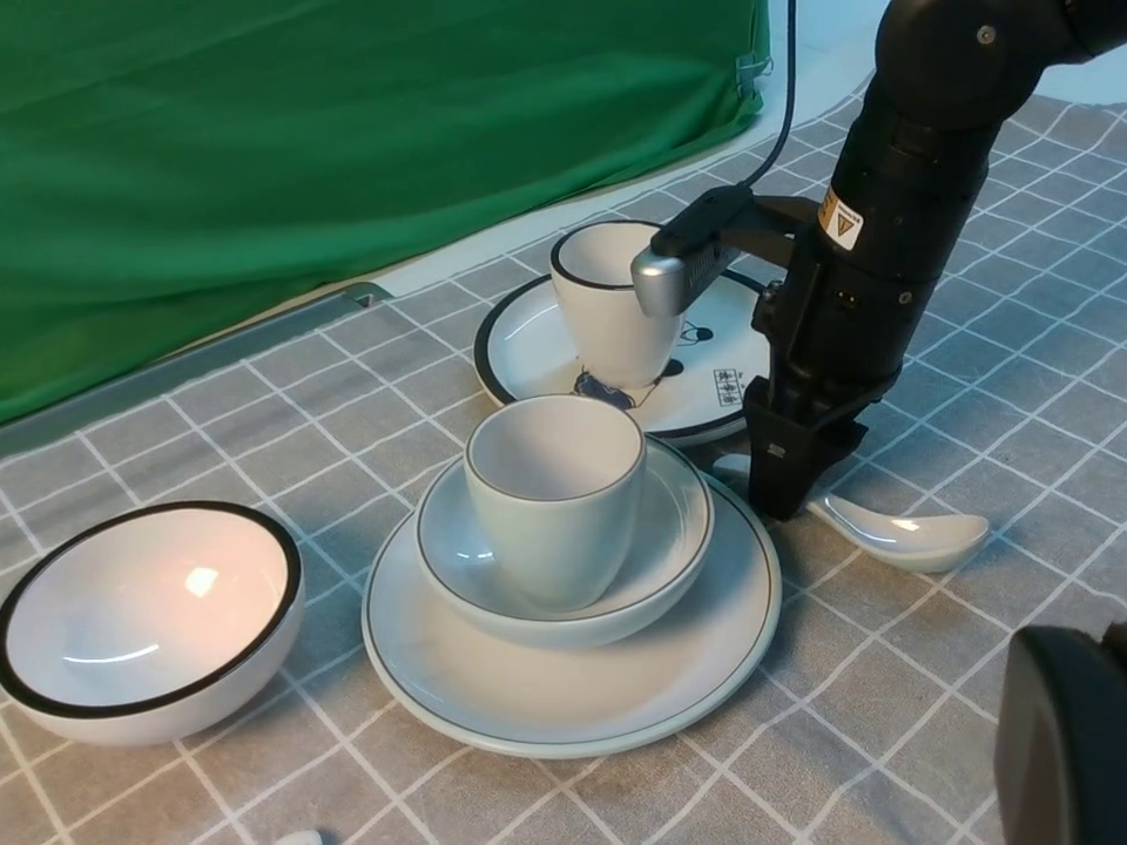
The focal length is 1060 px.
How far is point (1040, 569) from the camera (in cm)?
49.8
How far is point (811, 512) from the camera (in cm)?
52.3
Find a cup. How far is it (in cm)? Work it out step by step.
Pixel: (554, 453)
Edge pixels: (472, 503), (640, 503)
Apparent span = 640 - 472 = 168 px
Real span ≈ 6.6 cm
Distance = focal length · real span / apparent span = 1060 · 6.6 / 168 = 41.6 cm
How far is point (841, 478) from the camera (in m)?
0.551
